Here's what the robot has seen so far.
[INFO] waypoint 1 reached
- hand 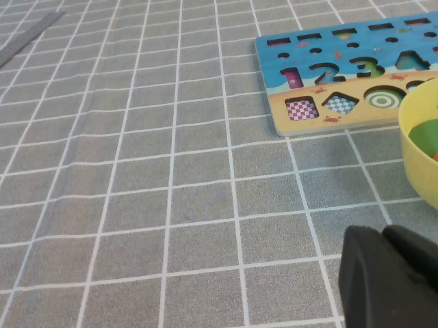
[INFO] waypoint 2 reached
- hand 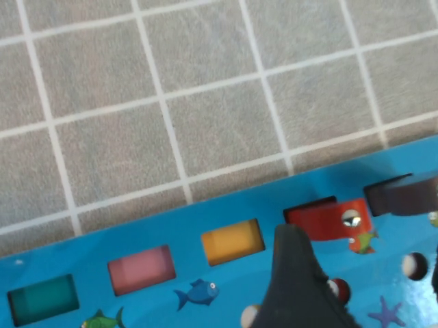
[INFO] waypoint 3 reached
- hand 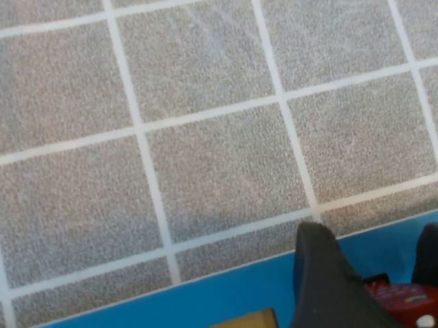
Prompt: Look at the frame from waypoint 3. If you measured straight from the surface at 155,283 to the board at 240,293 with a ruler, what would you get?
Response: 2.6 centimeters

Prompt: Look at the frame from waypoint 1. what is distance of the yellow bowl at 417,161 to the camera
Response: 25.6 centimeters

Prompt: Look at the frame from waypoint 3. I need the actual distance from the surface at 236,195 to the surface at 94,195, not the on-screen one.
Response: 4.3 centimeters

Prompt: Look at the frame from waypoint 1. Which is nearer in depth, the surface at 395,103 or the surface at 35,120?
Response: the surface at 395,103

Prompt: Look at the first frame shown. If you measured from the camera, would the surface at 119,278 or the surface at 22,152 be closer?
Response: the surface at 119,278

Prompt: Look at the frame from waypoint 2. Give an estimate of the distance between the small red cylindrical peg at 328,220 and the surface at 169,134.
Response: 7.7 centimeters

